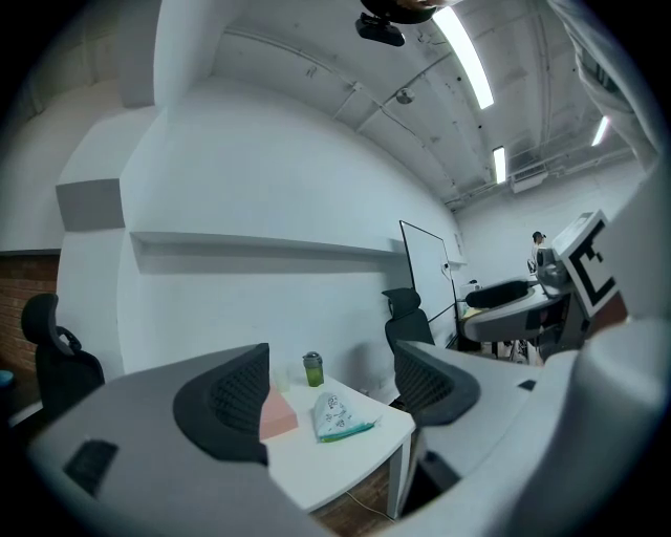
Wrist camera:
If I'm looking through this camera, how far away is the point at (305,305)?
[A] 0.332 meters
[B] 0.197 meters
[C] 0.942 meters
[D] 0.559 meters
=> [C] 0.942 meters
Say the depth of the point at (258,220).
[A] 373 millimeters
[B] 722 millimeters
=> [B] 722 millimeters
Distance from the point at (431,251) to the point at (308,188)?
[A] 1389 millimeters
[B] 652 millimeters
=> [A] 1389 millimeters
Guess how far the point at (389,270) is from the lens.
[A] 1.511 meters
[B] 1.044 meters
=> [A] 1.511 meters
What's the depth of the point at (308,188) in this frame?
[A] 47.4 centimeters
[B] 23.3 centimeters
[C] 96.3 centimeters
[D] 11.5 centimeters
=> [C] 96.3 centimeters
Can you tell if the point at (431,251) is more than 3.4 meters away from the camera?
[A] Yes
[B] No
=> [B] No
